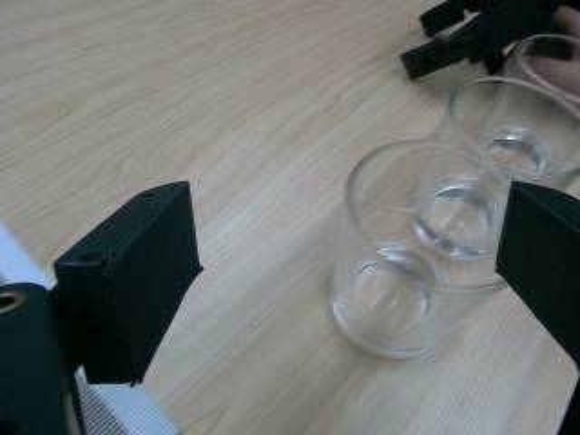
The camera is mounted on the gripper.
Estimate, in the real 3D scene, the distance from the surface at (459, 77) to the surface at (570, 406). 28.2 cm
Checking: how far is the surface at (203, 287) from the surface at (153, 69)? 20.9 cm
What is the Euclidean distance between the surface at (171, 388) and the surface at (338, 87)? 25.6 cm
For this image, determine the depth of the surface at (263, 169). 27.1 cm
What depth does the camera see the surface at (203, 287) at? 21.6 cm
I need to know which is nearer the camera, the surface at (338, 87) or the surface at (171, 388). the surface at (171, 388)
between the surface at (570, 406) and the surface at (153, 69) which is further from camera the surface at (153, 69)
